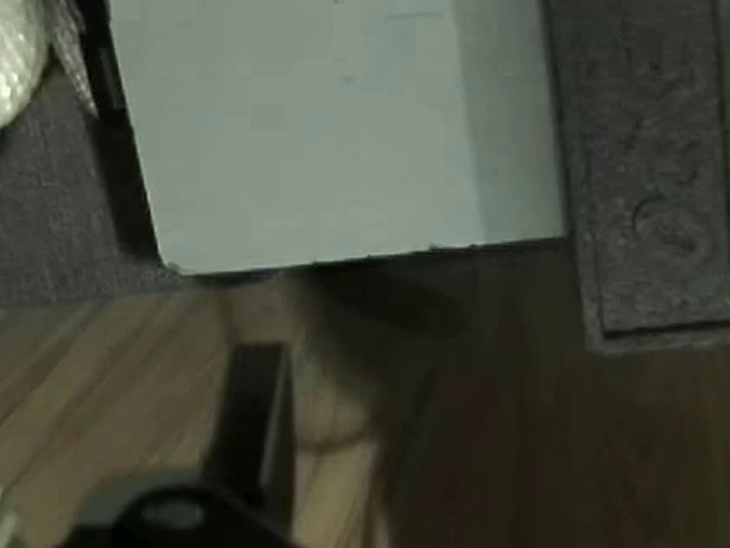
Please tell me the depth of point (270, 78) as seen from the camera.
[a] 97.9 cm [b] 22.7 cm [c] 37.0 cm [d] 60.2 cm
[c]

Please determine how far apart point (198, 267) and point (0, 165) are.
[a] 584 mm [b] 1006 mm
[b]

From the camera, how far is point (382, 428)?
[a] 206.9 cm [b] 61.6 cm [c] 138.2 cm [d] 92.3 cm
[d]

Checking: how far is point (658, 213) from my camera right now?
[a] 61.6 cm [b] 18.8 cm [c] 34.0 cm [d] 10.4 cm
[c]

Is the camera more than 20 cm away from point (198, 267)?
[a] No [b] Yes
[b]

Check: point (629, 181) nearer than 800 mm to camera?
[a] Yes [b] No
[a]

